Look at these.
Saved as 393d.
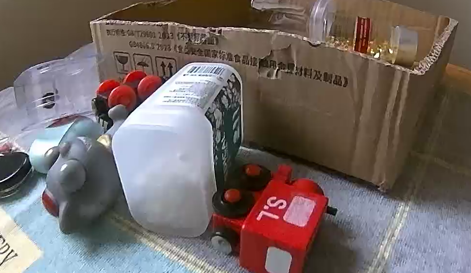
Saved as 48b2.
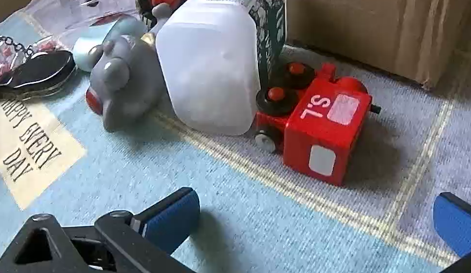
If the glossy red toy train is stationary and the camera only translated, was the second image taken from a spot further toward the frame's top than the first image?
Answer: No.
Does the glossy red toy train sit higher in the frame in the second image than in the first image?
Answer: Yes.
